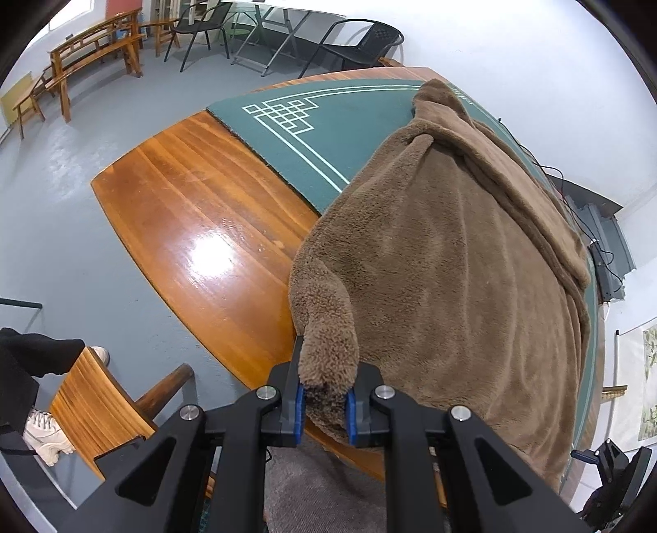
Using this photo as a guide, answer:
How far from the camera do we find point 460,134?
0.24m

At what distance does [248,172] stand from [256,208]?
38 millimetres

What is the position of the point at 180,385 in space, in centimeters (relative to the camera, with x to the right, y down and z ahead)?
(-40.9, 30.5, 58.9)

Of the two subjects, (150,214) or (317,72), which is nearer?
(150,214)

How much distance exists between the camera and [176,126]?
189 millimetres

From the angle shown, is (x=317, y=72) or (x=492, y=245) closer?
(x=492, y=245)

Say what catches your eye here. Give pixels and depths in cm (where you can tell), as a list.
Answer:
- wooden table (197, 213): 16.3 cm
- cable (550, 168)
- brown fleece garment (444, 263): 18.7 cm
- green mat (312, 135): 22.2 cm

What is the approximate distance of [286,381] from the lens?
0.08 meters

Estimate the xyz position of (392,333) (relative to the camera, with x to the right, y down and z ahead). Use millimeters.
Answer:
(43, 35, 154)

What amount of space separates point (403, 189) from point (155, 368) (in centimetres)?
92.5

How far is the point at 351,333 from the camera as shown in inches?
4.12

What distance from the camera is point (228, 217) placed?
0.17 meters

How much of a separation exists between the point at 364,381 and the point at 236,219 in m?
0.14

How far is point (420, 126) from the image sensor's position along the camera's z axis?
0.24m

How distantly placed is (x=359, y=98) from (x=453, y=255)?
0.26 metres

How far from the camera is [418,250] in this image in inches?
7.26

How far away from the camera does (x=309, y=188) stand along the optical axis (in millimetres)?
194

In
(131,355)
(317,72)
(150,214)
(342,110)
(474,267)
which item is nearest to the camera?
(150,214)
